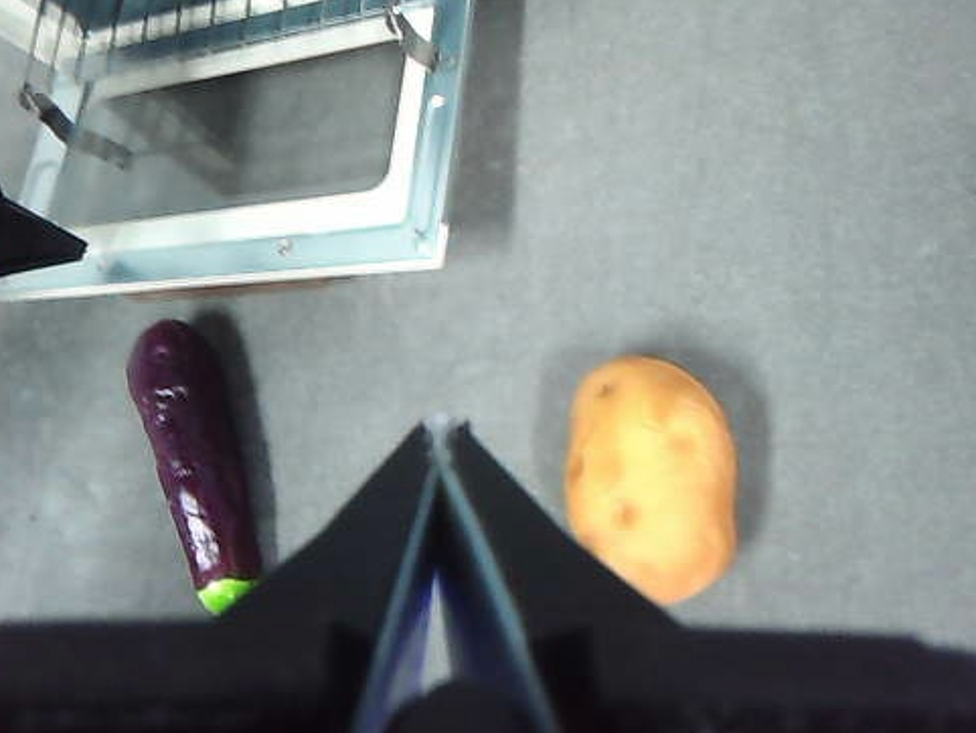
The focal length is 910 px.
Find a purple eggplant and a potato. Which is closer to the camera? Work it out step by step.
Purple eggplant: pixel (177, 377), depth ≈ 46.9 cm
Potato: pixel (655, 458), depth ≈ 33.3 cm
Compare the depths: 33.3 < 46.9
Closer to the camera: potato
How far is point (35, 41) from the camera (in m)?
0.558
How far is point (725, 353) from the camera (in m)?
0.388
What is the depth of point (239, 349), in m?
0.502
